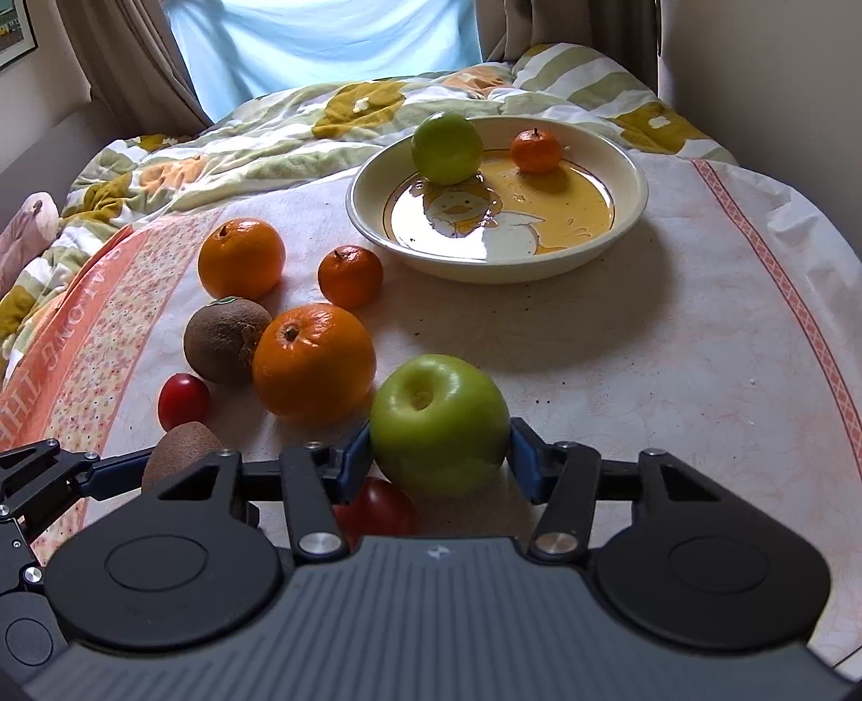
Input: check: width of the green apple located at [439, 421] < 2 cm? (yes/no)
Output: no
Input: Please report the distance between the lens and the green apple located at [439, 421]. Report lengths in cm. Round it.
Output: 12
